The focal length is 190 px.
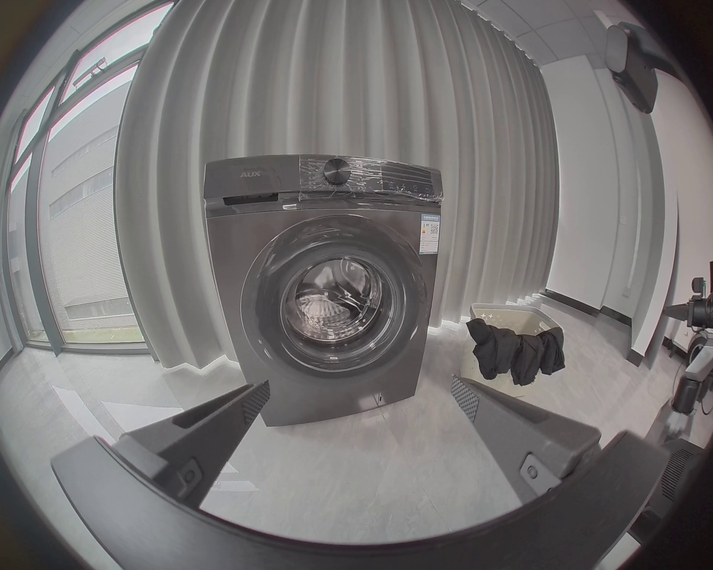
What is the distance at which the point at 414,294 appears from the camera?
50.3cm

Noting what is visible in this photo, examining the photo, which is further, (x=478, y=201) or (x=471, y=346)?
(x=478, y=201)

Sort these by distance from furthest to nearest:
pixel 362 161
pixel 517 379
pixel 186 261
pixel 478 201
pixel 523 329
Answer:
pixel 478 201 > pixel 523 329 > pixel 186 261 > pixel 517 379 > pixel 362 161

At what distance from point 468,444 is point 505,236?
1.346 meters

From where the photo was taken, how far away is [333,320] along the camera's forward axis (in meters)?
0.596

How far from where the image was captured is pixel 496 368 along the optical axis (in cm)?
54.0

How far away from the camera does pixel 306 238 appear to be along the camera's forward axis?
0.390 meters

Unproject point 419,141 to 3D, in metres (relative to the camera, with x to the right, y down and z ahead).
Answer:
(0.314, -0.722, 0.805)

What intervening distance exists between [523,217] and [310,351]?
1768 millimetres

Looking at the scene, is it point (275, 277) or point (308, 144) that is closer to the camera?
point (275, 277)

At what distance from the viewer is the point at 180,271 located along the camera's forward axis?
0.668 metres

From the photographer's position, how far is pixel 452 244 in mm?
1042

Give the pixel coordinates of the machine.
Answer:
(319, 282)

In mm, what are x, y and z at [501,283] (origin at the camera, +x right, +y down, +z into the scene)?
(1224, -11, 1400)

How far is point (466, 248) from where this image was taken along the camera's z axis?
1114 mm

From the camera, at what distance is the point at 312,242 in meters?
0.397

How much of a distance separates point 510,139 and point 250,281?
181.5 centimetres

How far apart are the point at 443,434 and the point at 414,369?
272 mm
